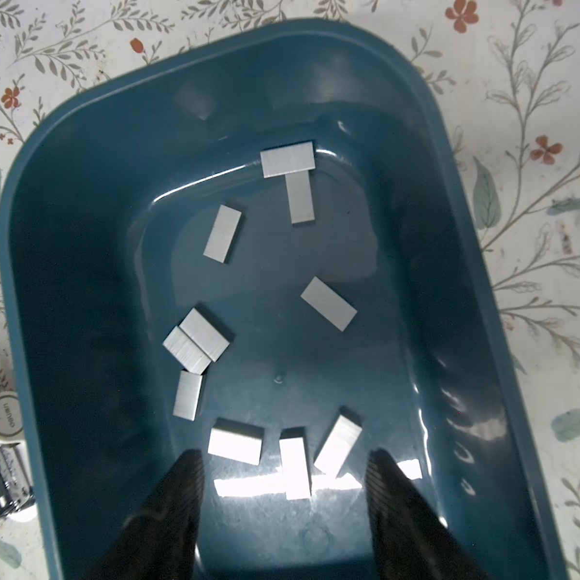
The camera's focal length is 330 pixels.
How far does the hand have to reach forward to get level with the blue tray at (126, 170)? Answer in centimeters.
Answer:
Along the tool axis, the blue tray at (126, 170) sits beyond the tool tip by 9.8cm.
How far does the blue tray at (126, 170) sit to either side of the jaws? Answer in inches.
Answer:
The sideways correction needed to align the end effector with the blue tray at (126, 170) is 2.8in left.
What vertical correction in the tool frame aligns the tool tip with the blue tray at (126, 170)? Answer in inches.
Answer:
The TCP, moving up or down in gripper coordinates to center on the blue tray at (126, 170), needs to go 2.5in up.
